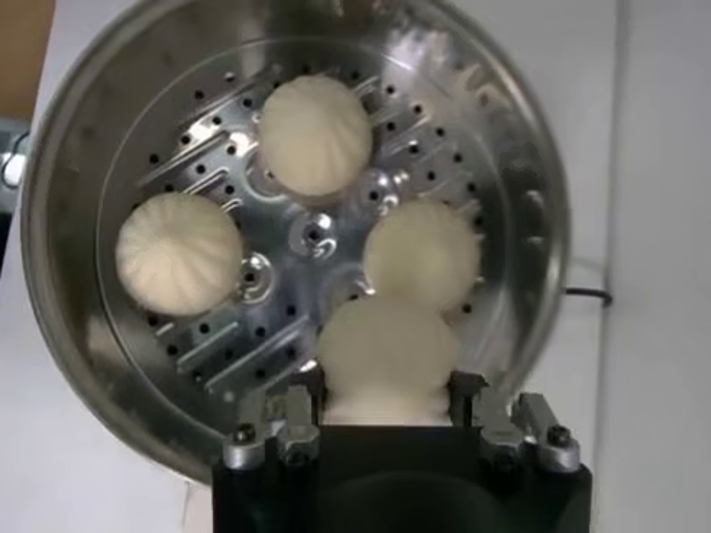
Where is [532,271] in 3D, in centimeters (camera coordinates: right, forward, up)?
(10.6, 28.1, -0.3)

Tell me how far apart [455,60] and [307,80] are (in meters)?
0.095

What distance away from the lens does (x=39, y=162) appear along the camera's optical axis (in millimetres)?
253

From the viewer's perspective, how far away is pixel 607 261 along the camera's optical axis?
496 millimetres

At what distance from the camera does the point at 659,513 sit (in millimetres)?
466

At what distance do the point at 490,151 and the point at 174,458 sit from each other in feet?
0.883

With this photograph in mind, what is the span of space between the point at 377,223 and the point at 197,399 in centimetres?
16.5

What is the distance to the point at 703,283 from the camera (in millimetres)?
493

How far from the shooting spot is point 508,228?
0.316 metres

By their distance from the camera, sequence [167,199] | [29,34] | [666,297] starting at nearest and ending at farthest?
[167,199], [666,297], [29,34]

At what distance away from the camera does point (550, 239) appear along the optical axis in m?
0.266

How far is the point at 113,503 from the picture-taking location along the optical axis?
432 mm

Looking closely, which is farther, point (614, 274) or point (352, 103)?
point (614, 274)

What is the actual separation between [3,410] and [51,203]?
0.286 meters

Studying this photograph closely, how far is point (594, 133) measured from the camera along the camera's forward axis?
0.514 metres

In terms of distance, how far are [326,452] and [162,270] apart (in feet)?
0.545

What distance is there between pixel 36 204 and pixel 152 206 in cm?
5.7

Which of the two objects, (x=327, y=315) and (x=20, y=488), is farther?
(x=20, y=488)

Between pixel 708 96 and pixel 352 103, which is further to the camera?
pixel 708 96

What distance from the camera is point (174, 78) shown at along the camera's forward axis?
324 millimetres

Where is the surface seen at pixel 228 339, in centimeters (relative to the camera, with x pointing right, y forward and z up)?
(-8.5, 31.7, -4.9)

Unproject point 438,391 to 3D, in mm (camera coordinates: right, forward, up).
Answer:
(36, 207, -55)

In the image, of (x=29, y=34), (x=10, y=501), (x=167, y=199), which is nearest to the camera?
(x=167, y=199)
